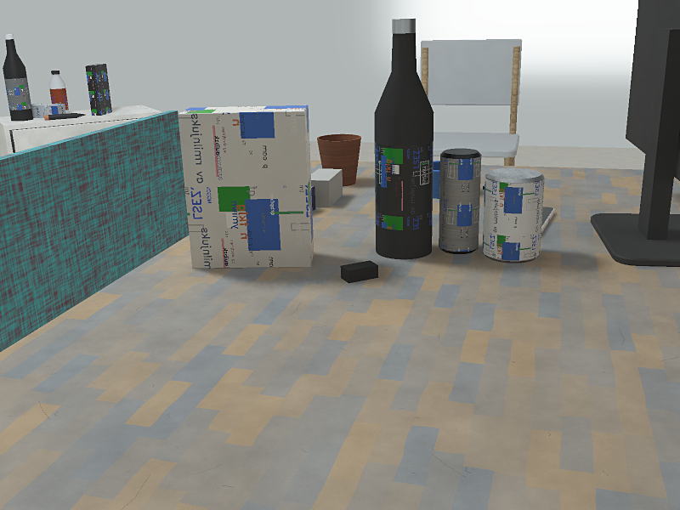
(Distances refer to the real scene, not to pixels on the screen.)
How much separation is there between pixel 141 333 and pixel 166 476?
264mm

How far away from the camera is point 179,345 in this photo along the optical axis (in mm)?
739

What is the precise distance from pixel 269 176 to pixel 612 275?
17.09 inches

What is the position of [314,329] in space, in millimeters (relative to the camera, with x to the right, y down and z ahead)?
(-27, 77, 768)

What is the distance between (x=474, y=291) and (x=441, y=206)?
6.42 inches

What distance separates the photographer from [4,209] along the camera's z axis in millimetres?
1181

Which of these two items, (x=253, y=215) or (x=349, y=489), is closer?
(x=349, y=489)

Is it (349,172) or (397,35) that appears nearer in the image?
(397,35)

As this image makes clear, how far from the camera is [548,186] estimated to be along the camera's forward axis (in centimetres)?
134.4

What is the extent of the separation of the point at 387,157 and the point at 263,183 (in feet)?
0.52

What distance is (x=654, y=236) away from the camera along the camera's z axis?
0.99 m

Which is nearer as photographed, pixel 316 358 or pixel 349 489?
pixel 349 489

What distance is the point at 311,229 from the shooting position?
0.97 m

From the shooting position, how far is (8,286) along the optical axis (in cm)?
120.1

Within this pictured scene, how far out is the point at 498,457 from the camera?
0.54m

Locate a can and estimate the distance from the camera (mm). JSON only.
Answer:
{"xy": [459, 201], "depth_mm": 962}

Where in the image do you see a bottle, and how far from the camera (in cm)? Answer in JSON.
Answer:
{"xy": [404, 155], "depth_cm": 93.1}

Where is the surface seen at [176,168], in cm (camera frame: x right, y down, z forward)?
(-37.8, -19.9, 171.5)

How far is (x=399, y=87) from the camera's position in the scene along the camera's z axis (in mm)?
920
